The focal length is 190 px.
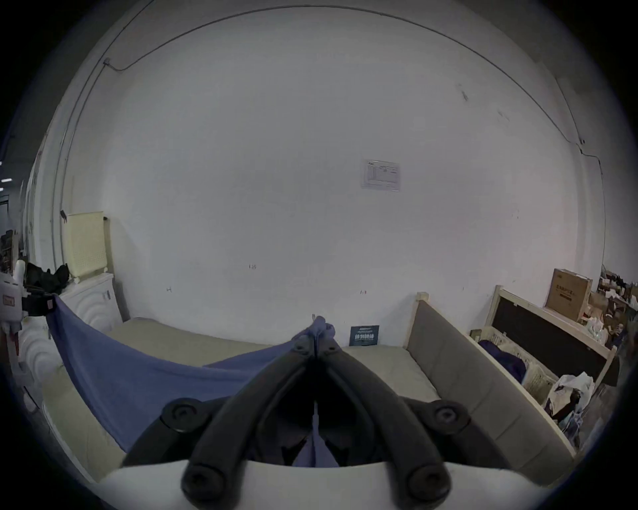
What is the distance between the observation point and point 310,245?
945 mm

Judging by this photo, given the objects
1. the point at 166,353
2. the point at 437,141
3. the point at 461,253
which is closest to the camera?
the point at 166,353

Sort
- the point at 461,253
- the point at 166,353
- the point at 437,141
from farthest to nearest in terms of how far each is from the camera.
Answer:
the point at 461,253
the point at 437,141
the point at 166,353

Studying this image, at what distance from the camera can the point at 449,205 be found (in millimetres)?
912

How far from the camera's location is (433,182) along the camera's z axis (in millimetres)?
886

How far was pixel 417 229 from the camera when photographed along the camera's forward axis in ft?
3.077

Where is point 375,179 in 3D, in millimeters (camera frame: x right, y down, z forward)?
(288, -387, 886)

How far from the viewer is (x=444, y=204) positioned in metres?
0.911

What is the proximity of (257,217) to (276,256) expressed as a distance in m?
0.222

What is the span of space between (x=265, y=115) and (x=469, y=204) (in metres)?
1.304

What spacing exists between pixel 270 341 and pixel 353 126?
4.241ft

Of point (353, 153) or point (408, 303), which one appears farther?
point (408, 303)

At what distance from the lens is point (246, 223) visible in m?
0.921

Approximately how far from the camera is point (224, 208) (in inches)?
35.64

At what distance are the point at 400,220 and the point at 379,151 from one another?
14.92 inches

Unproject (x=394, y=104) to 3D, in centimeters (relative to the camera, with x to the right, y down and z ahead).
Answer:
(42.8, -85.9, 78.8)

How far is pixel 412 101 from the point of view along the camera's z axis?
0.779 metres

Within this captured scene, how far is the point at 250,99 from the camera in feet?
2.565

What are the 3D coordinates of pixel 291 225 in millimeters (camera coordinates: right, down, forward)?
(-135, -151, 926)

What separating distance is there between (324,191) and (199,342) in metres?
1.122

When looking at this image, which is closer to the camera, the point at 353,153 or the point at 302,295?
the point at 353,153

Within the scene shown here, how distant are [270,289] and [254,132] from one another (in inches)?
33.56
